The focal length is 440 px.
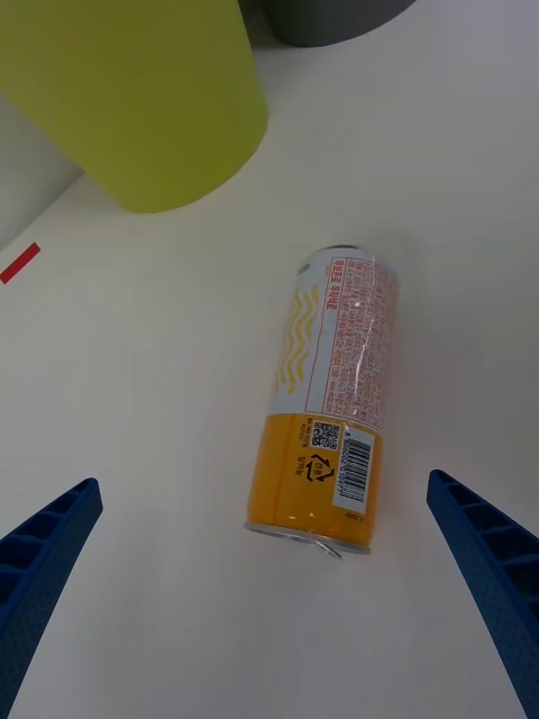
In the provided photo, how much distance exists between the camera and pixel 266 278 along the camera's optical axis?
0.934 feet

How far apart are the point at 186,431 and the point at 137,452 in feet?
0.11

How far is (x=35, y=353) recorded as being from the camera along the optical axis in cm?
34.2

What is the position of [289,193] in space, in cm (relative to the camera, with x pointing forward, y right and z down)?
(31.2, 1.5, -11.9)

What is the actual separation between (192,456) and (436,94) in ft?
0.95

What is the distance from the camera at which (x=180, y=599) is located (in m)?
0.21

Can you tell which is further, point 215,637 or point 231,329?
point 231,329

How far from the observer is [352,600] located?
18.3 cm

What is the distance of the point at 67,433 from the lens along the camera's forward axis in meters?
0.29

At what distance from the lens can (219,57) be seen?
0.927 ft

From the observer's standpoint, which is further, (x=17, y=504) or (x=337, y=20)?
(x=337, y=20)

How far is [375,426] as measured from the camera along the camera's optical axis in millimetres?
182

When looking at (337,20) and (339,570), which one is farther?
(337,20)

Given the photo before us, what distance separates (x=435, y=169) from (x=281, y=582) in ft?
0.83

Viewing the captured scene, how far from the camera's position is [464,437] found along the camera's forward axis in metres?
0.20

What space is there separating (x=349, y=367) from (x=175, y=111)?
0.21m

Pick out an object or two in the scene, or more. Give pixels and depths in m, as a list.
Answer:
- can (330, 404): 0.179 m

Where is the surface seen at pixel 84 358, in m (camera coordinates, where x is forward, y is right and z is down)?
(0.317, -0.132, -0.002)
